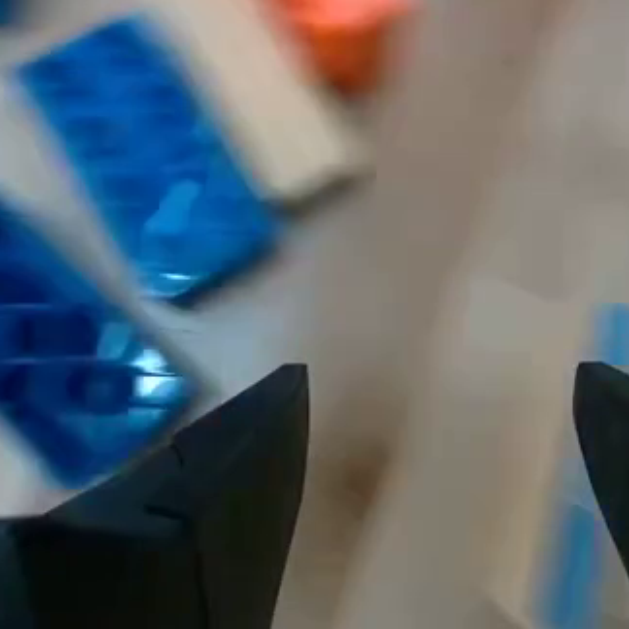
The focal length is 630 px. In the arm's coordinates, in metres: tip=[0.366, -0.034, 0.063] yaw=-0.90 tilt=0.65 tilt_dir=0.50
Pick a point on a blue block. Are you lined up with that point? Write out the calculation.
Blue block: pixel (20, 325)
Spot straight below the gripper: (395, 420)
Error right in the picture ≈ -0.085 m
Error up in the picture ≈ 0.017 m
Picture right, in the arm's axes = (cos(yaw), sin(yaw)) = (cos(-0.90), sin(-0.90)) = (0.622, -0.783)
Picture up, in the arm's axes = (-sin(yaw), cos(yaw)) = (0.783, 0.622)
Move = error right * picture right + error up * picture up = -0.085 * (0.622, -0.783) + 0.017 * (0.783, 0.622) = (-0.040, 0.077) m
Target = tip + move = (0.366, -0.034) + (-0.040, 0.077) = (0.326, 0.043) m
Length of the move = sqrt((-0.040)^2 + 0.077^2) = 0.087 m
Lined up (within 0.02 m)? 0.087 >= 0.02, so no
